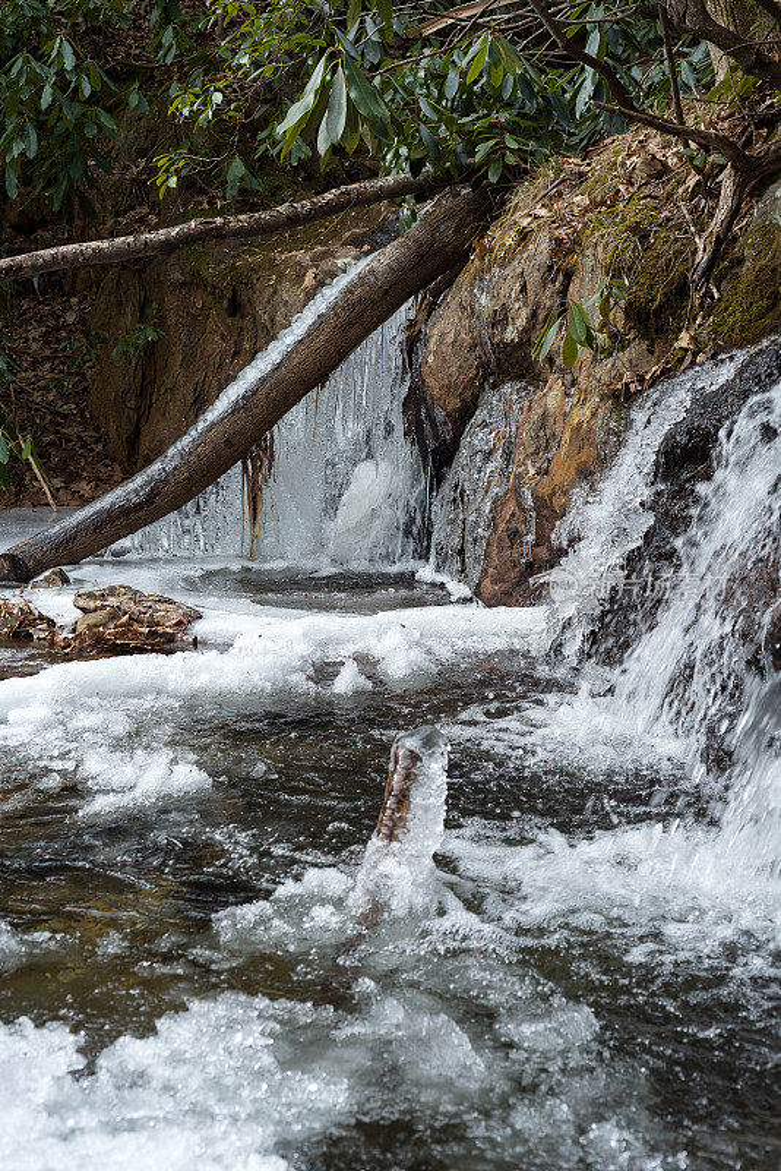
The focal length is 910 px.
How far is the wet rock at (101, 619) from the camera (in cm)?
410.2
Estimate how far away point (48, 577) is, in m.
5.586
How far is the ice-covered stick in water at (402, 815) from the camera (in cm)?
172.9
